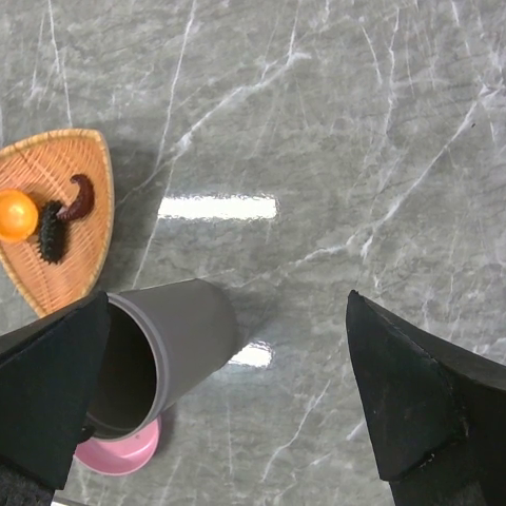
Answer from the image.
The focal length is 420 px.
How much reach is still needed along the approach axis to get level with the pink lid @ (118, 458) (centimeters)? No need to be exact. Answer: Approximately 4 cm
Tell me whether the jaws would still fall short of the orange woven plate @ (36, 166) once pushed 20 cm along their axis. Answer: Yep
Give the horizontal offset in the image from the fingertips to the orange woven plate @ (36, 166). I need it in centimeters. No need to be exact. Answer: 24 cm left
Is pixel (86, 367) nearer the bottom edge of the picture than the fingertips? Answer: Yep
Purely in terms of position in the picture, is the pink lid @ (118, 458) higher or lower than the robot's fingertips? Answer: Lower
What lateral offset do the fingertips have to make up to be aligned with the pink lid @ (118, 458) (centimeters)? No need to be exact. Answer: 13 cm left
